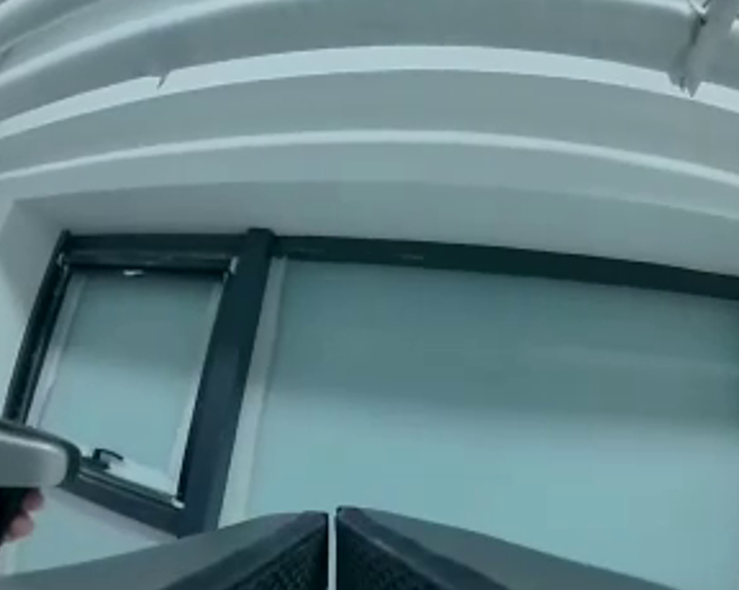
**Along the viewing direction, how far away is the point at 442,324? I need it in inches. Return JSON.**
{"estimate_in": 45.3}

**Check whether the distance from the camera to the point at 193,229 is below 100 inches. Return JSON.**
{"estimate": true}

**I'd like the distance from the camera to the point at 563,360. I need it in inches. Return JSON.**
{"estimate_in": 41.8}

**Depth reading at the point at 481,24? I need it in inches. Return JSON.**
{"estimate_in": 28.0}

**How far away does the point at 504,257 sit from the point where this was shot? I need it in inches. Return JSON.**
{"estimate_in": 45.3}

